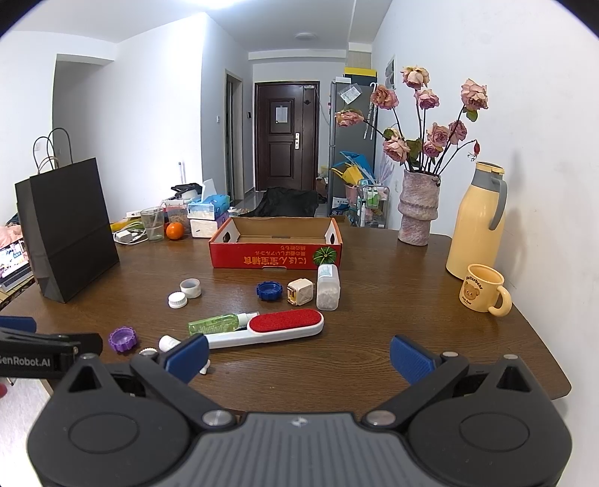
Estimate depth: the spot at (325, 146). Answer in meters. Roughly is fine.
Answer: about 4.7 meters
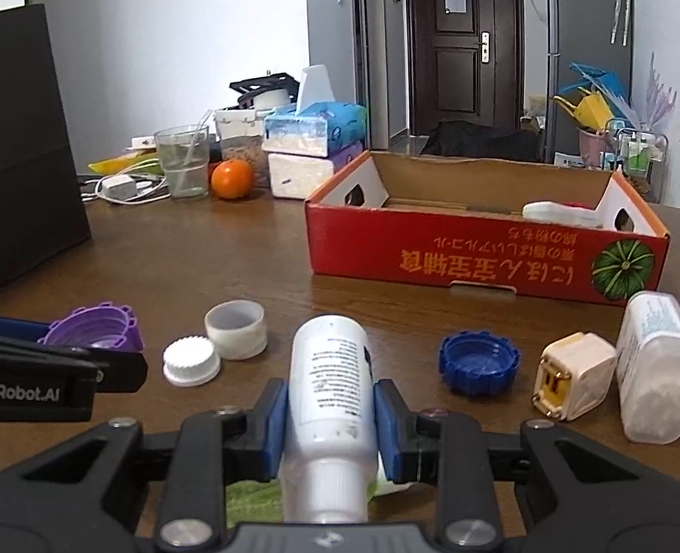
Estimate depth: the spot at (515, 147). Answer in meters. Roughly is fine.
Answer: about 1.7 meters
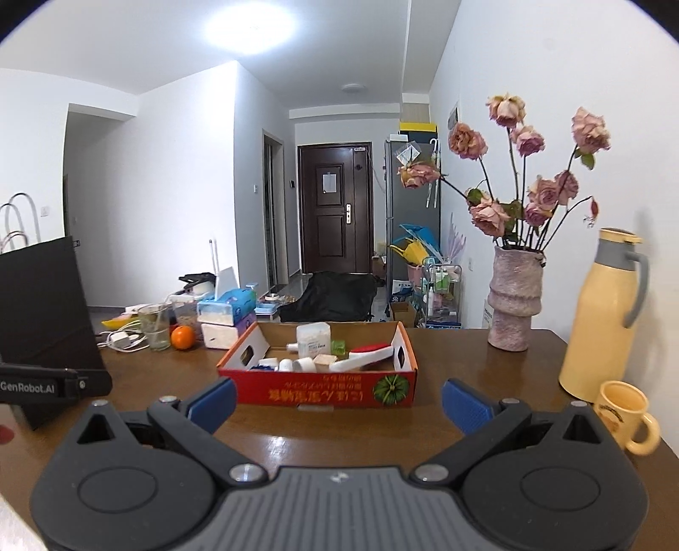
Estimate depth: the spot at (96, 223). Answer in meters. Roughly is fine.
Answer: about 3.1 meters
